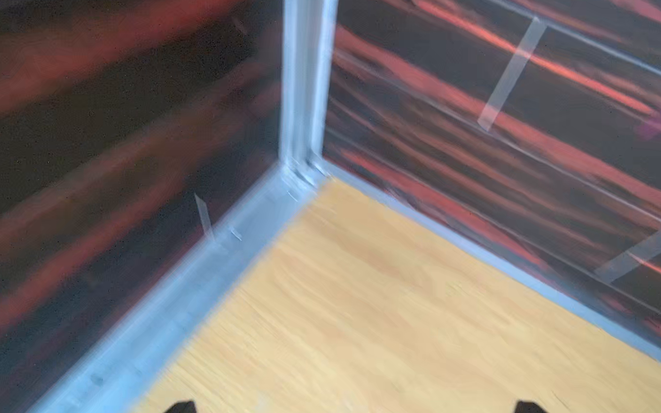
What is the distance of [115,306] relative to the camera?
1.174 ft

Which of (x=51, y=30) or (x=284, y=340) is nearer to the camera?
(x=51, y=30)

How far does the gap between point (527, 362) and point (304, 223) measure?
1.057ft

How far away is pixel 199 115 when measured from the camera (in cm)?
36.3

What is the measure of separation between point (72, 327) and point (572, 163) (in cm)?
51.5

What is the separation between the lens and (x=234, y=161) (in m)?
0.447

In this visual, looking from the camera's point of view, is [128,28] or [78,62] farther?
[128,28]

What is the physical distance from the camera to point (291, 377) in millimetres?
328

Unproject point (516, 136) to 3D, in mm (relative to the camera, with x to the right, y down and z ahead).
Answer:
(191, -66, 331)

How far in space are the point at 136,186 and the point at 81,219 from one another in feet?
0.176

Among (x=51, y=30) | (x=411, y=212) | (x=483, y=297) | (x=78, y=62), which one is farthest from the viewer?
(x=411, y=212)

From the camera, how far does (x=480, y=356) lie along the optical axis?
365 millimetres

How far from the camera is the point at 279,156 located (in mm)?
520

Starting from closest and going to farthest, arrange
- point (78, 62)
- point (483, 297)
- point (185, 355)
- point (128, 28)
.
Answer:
1. point (78, 62)
2. point (128, 28)
3. point (185, 355)
4. point (483, 297)

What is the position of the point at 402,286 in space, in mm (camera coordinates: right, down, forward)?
(93, 97, 409)

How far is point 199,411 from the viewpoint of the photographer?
301 mm

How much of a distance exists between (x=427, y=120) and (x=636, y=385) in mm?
399

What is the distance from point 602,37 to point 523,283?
0.295 metres

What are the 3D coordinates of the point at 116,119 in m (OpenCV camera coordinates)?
(-0.173, -0.064, 0.282)

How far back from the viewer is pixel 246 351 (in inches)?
13.31

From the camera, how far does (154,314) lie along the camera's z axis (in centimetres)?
36.6

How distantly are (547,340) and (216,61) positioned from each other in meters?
0.490

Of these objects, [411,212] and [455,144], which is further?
[411,212]
